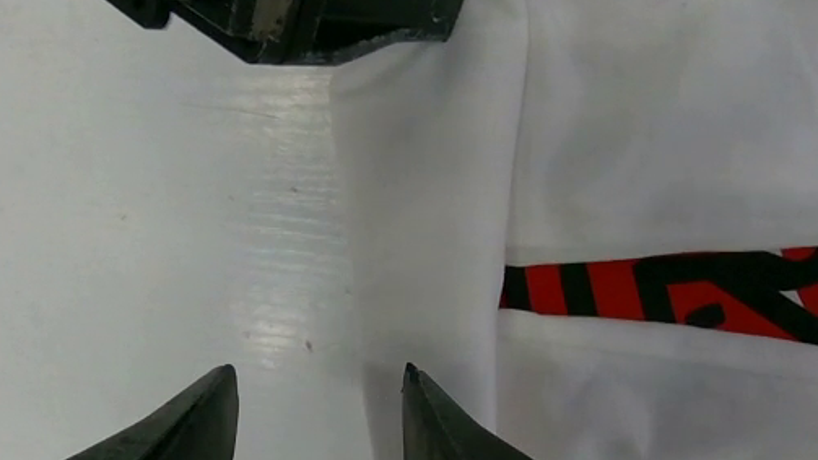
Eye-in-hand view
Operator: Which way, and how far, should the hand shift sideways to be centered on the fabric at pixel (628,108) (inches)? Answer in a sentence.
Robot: The arm's lateral step to align the jaws with the fabric at pixel (628,108) is 3.2 in to the right.
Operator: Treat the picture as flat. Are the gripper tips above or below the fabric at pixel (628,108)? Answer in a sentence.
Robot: In the picture, the gripper tips are below the fabric at pixel (628,108).
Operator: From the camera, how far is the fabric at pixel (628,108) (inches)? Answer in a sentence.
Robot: Seen from the camera, the fabric at pixel (628,108) lies at a depth of 6.5 in.
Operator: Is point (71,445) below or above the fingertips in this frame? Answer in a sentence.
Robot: In the frame, point (71,445) is below the fingertips.
